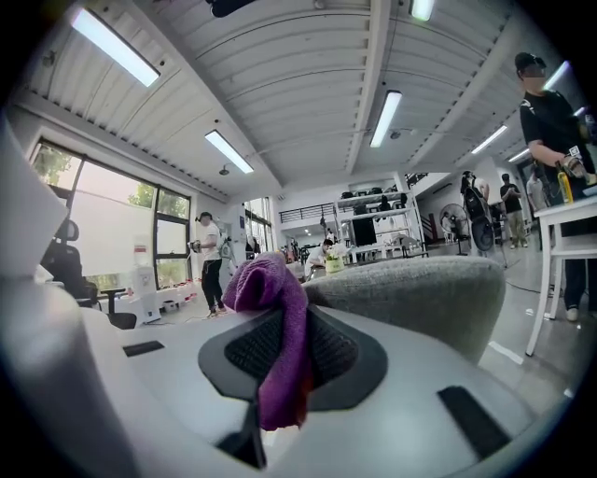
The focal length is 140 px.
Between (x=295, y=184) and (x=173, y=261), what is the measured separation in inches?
149.34

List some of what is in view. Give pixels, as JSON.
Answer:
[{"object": "purple cloth", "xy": [293, 323]}]

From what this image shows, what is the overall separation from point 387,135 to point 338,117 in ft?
4.224

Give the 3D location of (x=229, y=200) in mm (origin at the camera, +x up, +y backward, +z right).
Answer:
(1203, -4345, -2267)

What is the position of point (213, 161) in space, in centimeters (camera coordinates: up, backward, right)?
(162.1, -259.1, -185.0)

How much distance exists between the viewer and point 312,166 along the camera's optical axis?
3.421 m

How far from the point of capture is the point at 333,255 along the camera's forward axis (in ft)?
2.965

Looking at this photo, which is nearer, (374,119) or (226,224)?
(374,119)

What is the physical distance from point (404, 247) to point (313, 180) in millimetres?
2919

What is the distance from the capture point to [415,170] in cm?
328.4

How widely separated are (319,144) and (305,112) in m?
0.862

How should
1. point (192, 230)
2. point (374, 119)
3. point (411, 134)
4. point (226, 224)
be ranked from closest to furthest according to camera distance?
point (374, 119) < point (411, 134) < point (192, 230) < point (226, 224)

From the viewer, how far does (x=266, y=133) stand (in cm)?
217.5

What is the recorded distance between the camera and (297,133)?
2265 mm

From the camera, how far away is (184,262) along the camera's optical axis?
2.904 meters

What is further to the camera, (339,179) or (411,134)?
(339,179)

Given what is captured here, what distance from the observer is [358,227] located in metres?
2.372

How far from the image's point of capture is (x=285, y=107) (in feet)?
5.559
